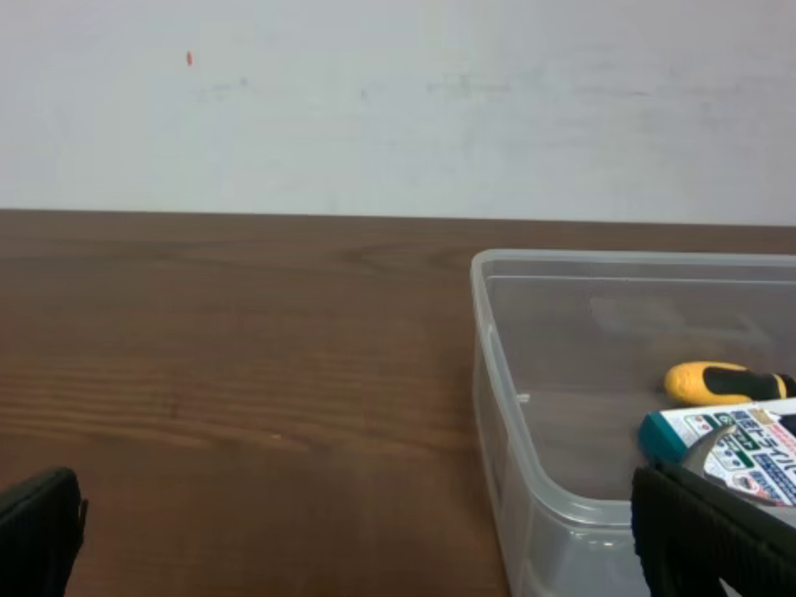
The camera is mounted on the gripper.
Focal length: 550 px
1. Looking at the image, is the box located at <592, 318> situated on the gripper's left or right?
right
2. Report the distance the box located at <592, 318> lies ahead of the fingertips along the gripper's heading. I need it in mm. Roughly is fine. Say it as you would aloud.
two hundred thirty-eight millimetres
